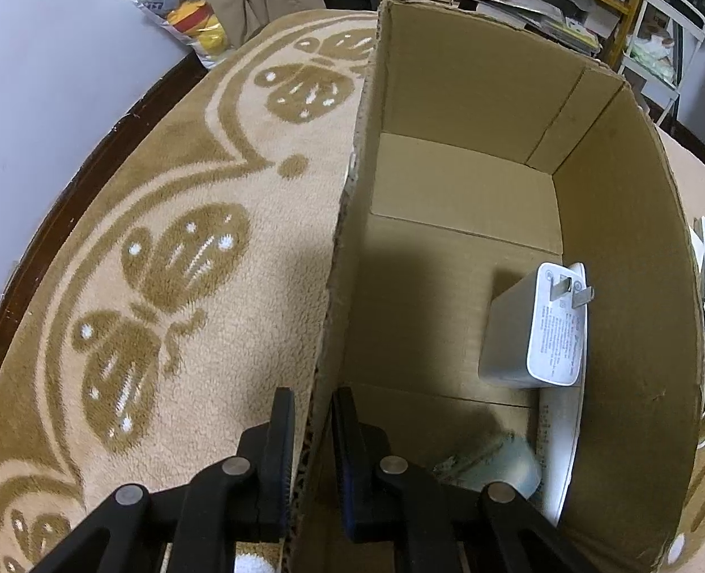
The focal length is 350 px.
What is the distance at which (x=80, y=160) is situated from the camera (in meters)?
0.754

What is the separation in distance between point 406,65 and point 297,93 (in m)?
0.153

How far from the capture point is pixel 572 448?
133 mm

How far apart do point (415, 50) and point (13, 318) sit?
118.2cm

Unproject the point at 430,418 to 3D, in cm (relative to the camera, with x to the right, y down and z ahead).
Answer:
(4.2, 6.8, 17.1)

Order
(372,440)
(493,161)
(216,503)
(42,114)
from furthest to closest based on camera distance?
(42,114)
(493,161)
(372,440)
(216,503)

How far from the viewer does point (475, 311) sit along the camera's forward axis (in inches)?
7.42

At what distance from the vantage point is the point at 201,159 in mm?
261

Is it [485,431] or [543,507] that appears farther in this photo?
[485,431]

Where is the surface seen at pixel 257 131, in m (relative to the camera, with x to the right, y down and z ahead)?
(-0.077, -0.133, 0.268)

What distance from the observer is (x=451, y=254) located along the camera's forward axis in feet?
0.652

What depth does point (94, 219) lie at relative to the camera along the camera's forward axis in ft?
0.827

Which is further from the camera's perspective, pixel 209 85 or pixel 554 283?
pixel 209 85

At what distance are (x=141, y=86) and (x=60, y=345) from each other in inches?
39.63

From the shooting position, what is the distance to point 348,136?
0.255 metres

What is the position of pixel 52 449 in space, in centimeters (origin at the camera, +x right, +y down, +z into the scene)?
(-23.3, 12.7, 17.6)

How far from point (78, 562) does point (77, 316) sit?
0.247 meters

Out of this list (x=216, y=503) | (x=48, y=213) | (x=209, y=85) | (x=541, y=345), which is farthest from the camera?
(x=48, y=213)

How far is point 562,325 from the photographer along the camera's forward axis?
0.422ft

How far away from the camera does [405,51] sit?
0.511 ft

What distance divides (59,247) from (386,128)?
3.463ft

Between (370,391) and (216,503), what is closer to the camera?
(216,503)

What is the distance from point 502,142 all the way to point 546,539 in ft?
0.740
